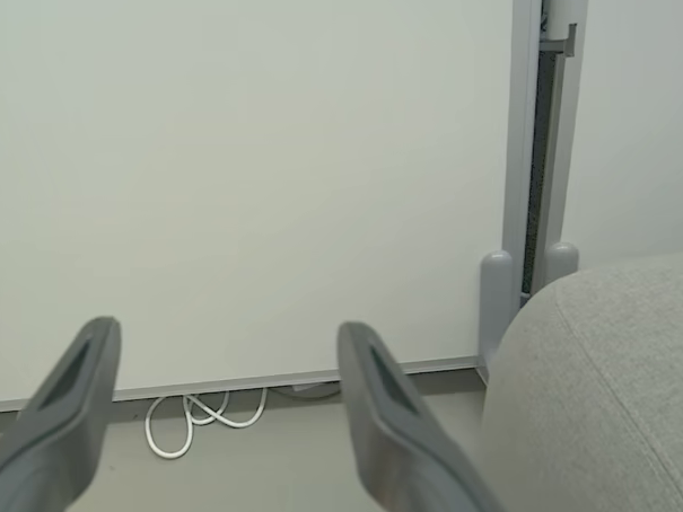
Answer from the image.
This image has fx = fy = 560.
Tell me the distance from the viewpoint to pixel column 368, row 74.

Roughly 0.662m from the viewpoint.

Pixel column 325, row 84 is less than 0.3m from camera, true? Answer yes or no.

No

What's the distance to pixel column 238, row 473 from the camera position?

Approximately 0.748m.

Distance of pixel column 28, row 282 from camera < 0.33m? Answer yes or no.

No

the depth at pixel column 369, row 393?

The depth is 0.085m.

I need to know which is nearer the camera, pixel column 614, row 59 or pixel column 387, row 450.

Pixel column 387, row 450, I think.

Tell me the distance between pixel column 368, row 74 and pixel column 387, row 450.

Roughly 0.629m in a straight line.

